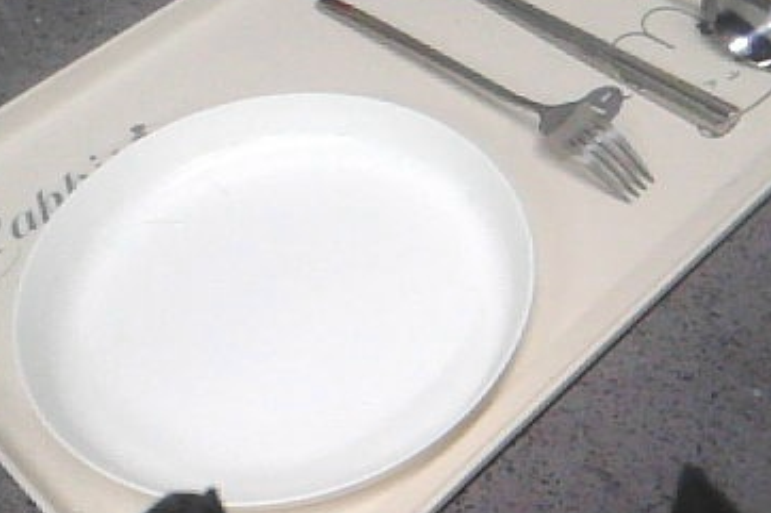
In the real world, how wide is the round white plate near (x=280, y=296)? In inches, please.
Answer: 7.1in
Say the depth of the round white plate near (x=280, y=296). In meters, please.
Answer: 0.385m
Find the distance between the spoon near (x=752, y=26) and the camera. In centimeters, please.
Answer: 44.6cm
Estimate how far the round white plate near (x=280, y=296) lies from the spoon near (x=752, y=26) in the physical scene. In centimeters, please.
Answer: 23.3cm
